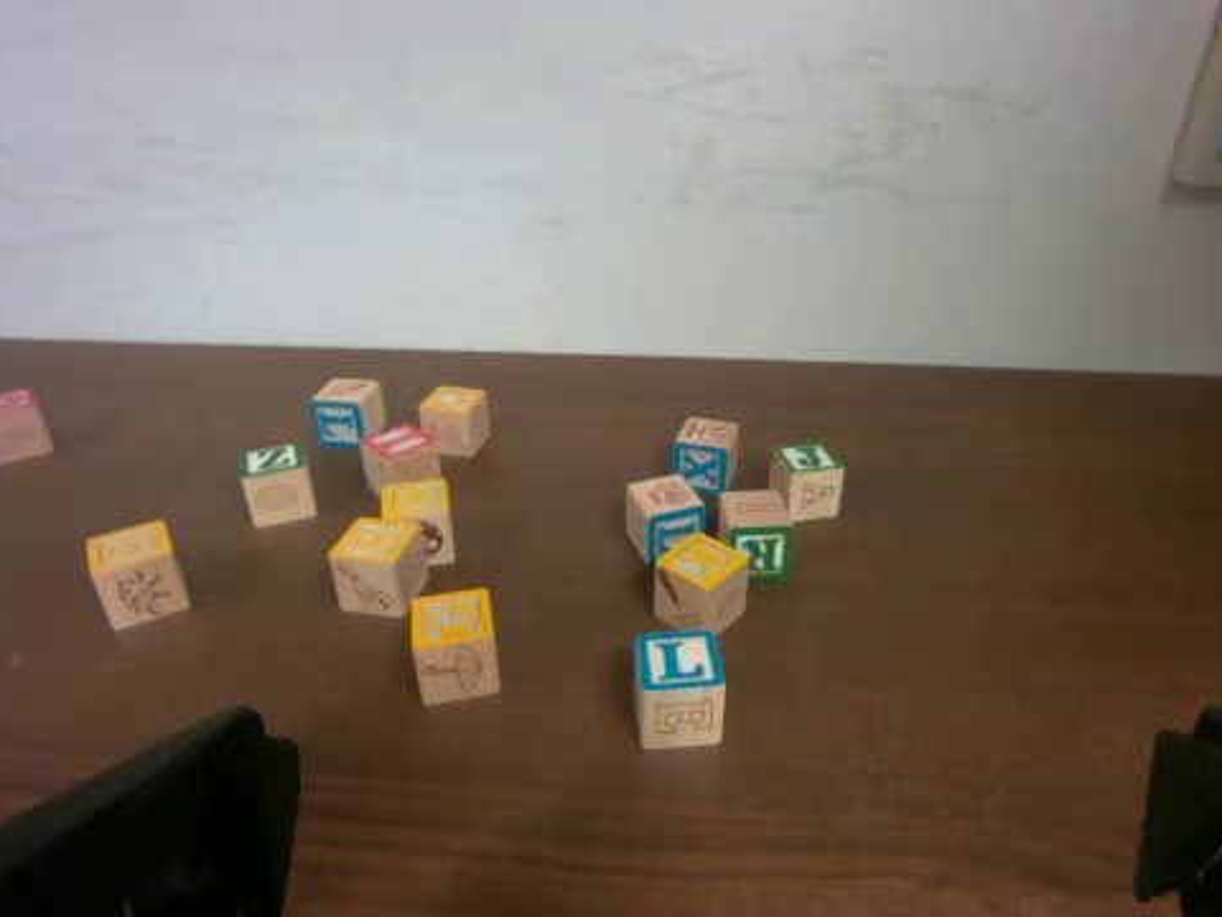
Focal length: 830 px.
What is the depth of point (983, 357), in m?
0.640
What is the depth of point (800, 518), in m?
0.450
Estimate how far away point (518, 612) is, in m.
0.380
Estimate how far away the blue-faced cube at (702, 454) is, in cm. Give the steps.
Physical span ≈ 3.4 cm
Edges: (673, 449), (733, 461)
Span in pixels = √((733 - 673)² + (461 - 449)²) = 61 px
Depth = focal length × physical span / span in pixels = 830 × 3.4 / 61 = 46.3 cm
